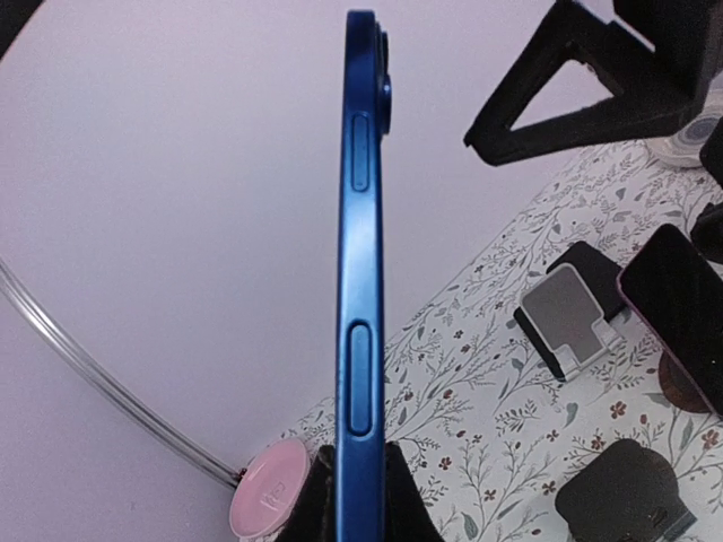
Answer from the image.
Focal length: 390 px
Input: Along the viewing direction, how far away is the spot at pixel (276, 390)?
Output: roughly 69.9 cm
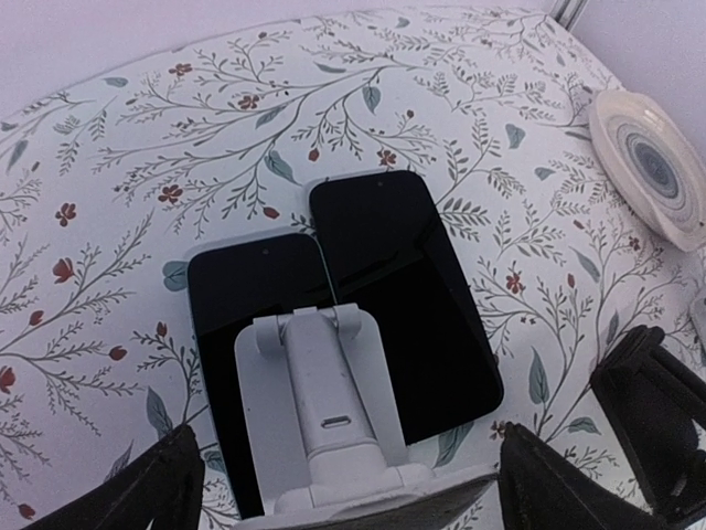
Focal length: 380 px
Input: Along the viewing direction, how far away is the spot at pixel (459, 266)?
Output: roughly 20.2 cm
